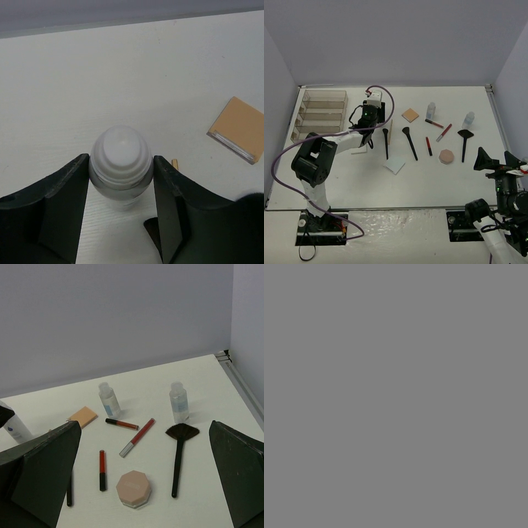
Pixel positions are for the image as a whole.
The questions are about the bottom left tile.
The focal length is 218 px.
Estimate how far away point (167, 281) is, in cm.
64.6
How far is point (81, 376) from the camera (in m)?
0.852
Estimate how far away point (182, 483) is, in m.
0.432
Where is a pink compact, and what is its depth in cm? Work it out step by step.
Pixel: (132, 488)
Edge pixels: (126, 473), (142, 505)
Size in the image = √((142 − 126)² + (505 − 473)²) = 36 px
True size ≈ 6.6 cm
Depth = focal length × true size ÷ size in the image = 218 × 6.6 ÷ 36 = 40.0 cm
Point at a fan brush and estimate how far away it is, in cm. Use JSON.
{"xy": [179, 454], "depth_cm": 47.6}
